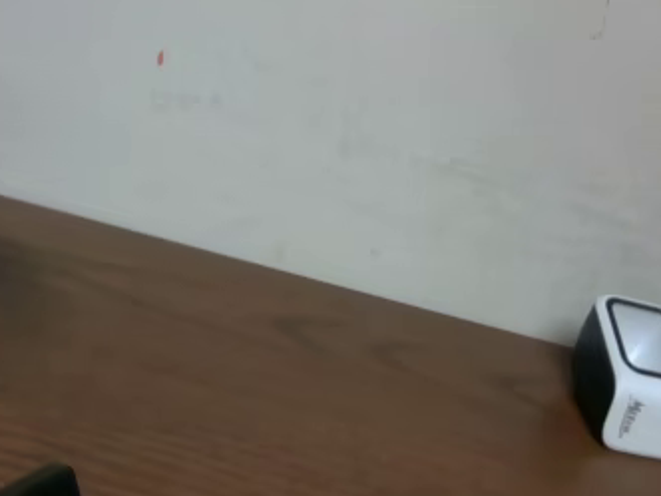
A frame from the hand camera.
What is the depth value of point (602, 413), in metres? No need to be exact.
Approx. 0.49 m
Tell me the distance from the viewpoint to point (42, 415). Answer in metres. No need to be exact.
Approx. 0.39 m
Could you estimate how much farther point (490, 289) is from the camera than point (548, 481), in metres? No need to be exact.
Approx. 0.17 m
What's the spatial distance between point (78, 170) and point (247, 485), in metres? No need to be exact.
Approx. 0.36 m
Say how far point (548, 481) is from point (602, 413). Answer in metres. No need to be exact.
Approx. 0.09 m
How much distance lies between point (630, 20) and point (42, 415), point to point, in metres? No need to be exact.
Approx. 0.52 m
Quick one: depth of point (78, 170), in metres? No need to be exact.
Approx. 0.61 m
